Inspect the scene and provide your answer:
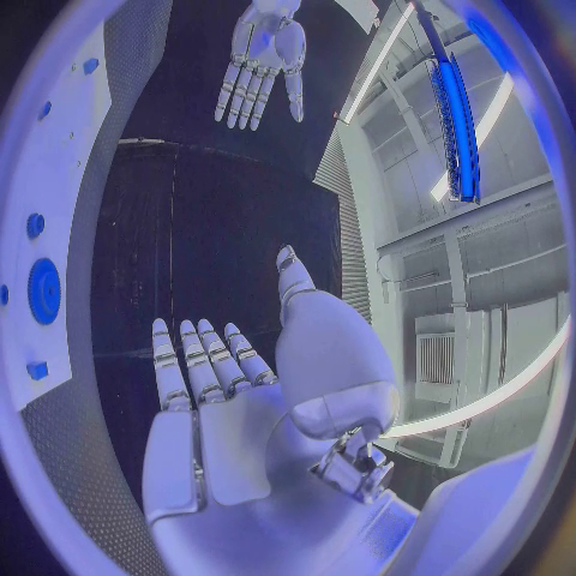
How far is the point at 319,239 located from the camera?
1.130 m

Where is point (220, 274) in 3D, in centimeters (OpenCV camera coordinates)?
(-31.9, -5.5, 78.4)

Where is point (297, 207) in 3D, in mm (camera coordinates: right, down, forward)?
(93, -436, 1038)

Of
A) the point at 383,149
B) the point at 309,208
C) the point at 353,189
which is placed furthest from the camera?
the point at 383,149

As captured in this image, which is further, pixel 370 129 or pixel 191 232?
pixel 370 129

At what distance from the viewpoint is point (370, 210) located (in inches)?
70.46

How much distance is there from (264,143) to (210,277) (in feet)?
2.414

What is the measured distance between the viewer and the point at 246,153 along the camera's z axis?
862mm

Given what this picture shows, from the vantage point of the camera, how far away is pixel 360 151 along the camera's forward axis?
6.067 feet

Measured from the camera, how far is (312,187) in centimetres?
112.9

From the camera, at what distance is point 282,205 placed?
0.978 meters

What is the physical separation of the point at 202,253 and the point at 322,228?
0.835m

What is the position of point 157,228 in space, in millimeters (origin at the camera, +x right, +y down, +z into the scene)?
(-602, -228, 620)

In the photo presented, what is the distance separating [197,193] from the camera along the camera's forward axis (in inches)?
28.23

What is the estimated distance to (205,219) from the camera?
0.744m

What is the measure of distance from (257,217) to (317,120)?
2.235 ft

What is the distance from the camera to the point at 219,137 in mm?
727

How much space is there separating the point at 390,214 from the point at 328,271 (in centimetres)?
189.1

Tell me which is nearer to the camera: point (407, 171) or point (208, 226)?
point (208, 226)

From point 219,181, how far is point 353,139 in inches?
81.65

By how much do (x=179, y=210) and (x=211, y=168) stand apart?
261 mm

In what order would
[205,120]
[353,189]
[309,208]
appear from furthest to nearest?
[353,189] > [309,208] > [205,120]

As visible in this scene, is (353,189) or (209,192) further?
(353,189)
